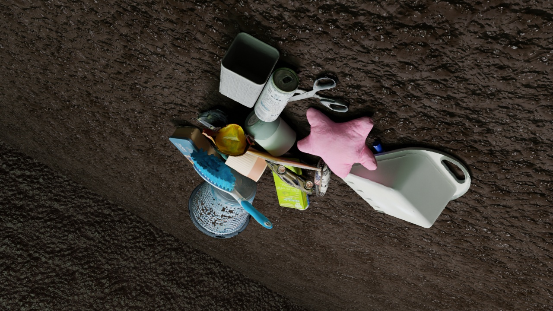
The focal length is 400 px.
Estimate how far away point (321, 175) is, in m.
1.030
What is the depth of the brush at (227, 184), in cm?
117.8
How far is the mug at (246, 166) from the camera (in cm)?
115.4
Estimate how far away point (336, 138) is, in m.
0.844
